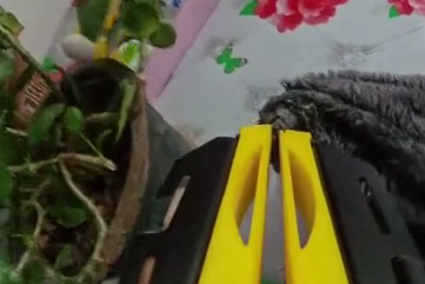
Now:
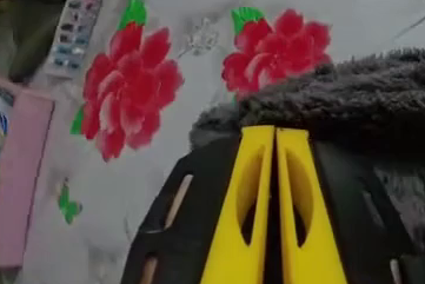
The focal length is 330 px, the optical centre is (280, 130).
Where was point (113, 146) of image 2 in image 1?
[289, 23]
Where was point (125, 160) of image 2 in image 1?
[301, 32]
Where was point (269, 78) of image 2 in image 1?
[415, 0]
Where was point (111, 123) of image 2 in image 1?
[288, 9]
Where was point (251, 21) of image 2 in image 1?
out of view
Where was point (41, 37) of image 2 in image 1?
out of view
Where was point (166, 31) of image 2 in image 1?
out of view
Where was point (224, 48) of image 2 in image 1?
out of view
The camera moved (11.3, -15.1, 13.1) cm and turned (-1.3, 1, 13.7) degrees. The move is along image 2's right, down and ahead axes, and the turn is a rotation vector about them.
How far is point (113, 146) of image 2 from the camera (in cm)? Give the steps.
Same point in image 1: (289, 23)
Lens distortion: too large to triangulate
Depth: about 25.6 cm
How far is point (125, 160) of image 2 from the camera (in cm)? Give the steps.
Same point in image 1: (301, 32)
Lens distortion: too large to triangulate
Depth: about 24.6 cm
